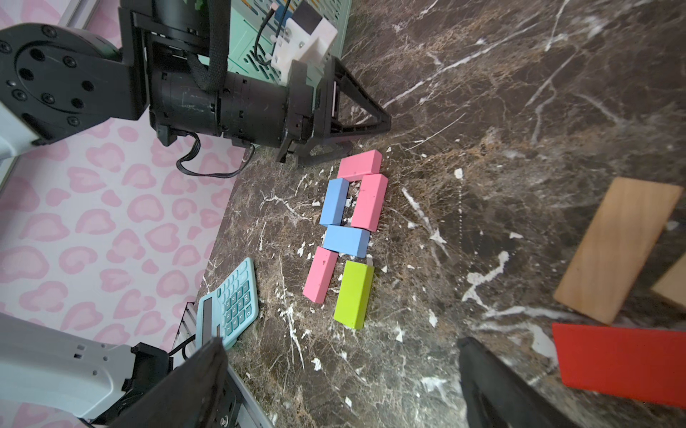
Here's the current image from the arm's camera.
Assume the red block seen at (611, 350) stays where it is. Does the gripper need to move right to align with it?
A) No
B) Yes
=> B
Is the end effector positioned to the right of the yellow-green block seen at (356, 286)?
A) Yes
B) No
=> B
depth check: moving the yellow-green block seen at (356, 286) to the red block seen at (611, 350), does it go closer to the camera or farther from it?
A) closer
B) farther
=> A
